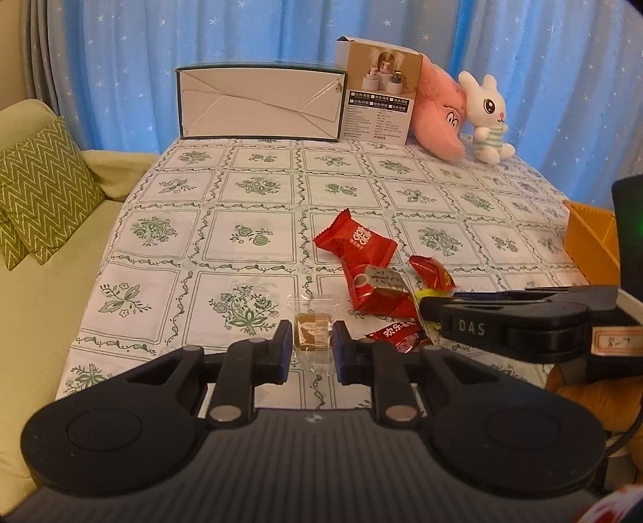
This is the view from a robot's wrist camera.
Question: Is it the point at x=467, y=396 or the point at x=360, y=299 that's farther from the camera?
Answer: point at x=360, y=299

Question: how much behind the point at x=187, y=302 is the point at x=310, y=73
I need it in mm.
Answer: 193

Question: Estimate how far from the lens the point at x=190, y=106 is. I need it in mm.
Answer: 425

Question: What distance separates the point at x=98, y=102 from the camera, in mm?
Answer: 812

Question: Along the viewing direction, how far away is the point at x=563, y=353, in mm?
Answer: 91

